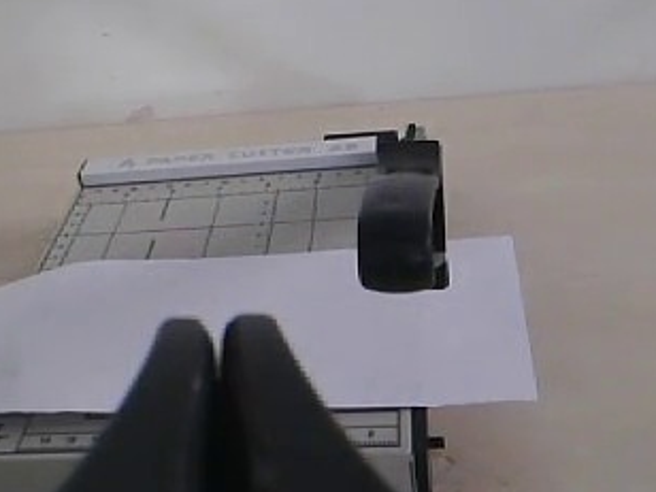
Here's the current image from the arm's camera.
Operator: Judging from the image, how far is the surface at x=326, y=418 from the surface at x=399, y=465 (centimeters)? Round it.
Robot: Approximately 28 cm
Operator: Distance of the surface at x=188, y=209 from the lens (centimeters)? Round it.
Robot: Approximately 53 cm
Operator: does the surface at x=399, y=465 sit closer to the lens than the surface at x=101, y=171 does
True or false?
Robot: True
